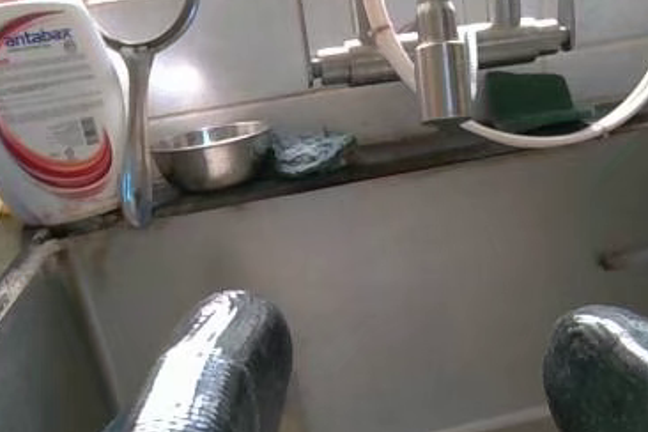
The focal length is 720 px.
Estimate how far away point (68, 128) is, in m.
0.456
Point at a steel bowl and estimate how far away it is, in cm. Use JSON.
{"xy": [208, 158], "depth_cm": 47.9}
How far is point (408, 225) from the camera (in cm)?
52.7
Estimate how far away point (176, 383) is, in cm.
7.0
